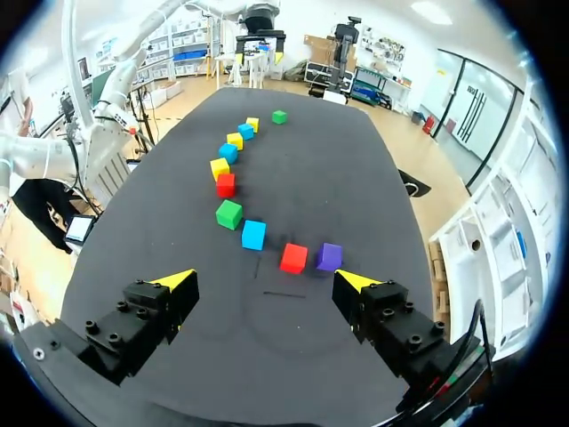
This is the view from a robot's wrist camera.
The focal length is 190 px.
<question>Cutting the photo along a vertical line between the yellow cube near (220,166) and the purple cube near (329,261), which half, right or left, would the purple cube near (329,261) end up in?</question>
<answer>Right</answer>
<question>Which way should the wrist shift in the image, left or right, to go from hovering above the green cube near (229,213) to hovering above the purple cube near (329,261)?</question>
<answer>Right</answer>
